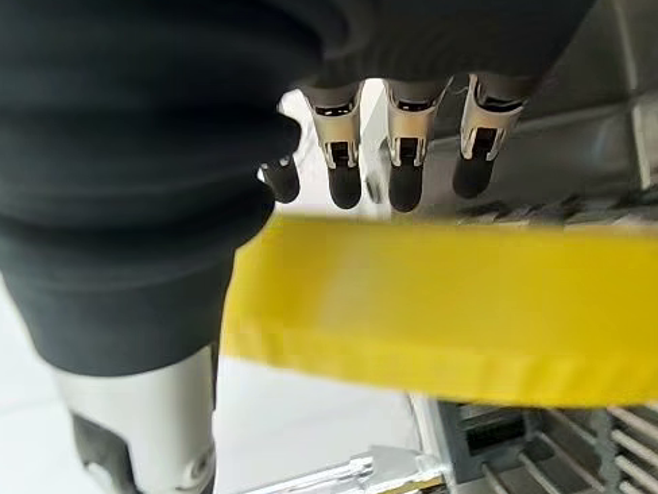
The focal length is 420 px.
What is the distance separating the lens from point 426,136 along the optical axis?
163mm

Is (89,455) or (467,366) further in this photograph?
(467,366)

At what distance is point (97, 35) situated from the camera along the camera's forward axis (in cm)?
4.1

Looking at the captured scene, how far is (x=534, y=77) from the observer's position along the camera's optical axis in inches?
3.95

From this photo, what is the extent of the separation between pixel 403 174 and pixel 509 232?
73mm

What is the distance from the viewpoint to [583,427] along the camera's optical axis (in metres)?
0.258

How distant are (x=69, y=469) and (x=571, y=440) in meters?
0.500

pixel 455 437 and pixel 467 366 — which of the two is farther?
pixel 455 437

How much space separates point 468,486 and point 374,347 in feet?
0.947

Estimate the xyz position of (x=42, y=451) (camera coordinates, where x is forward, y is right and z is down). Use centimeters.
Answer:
(46.4, -31.0, 22.2)

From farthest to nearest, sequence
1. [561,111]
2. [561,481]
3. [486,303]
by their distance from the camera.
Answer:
[561,111]
[561,481]
[486,303]

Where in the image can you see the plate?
[506, 307]

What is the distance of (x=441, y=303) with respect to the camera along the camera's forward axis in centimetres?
11.0

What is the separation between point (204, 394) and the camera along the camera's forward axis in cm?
7.0

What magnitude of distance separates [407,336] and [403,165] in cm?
8.4

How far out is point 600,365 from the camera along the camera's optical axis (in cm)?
11.1

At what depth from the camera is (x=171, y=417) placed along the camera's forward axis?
0.067 metres

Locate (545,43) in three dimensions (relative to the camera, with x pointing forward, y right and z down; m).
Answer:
(0.083, 0.042, -0.040)
